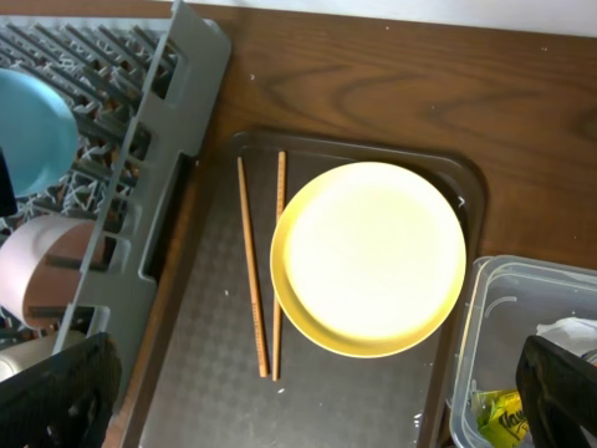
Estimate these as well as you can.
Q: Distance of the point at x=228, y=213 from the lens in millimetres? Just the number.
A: 462
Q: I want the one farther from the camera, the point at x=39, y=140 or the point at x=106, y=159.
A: point at x=106, y=159
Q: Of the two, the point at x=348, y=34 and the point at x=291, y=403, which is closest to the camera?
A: point at x=291, y=403
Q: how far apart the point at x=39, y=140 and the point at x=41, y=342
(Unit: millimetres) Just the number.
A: 206
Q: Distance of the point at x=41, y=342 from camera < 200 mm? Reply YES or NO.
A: NO
